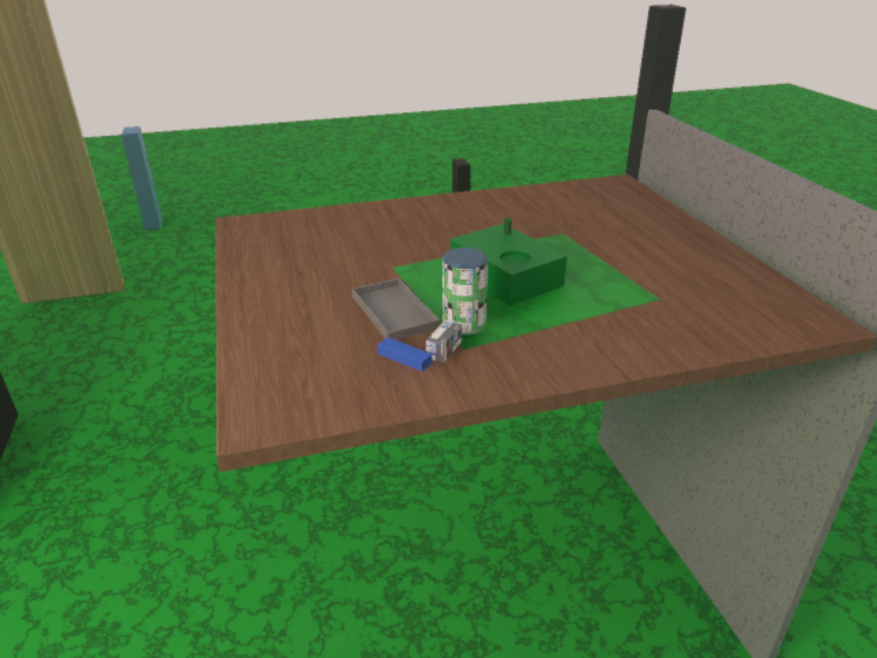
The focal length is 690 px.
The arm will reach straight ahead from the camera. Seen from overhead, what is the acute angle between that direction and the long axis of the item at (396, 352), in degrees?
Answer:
55°
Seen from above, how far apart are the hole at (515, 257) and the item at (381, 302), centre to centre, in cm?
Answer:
21.5 cm
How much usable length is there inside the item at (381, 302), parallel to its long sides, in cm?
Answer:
15.2 cm
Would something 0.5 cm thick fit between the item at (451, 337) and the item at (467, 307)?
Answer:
yes
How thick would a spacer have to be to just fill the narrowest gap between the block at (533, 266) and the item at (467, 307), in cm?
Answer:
6.7 cm
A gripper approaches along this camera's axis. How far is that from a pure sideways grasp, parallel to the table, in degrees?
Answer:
32°
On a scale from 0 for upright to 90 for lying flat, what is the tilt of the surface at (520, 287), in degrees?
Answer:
0°
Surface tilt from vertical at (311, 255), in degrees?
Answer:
90°
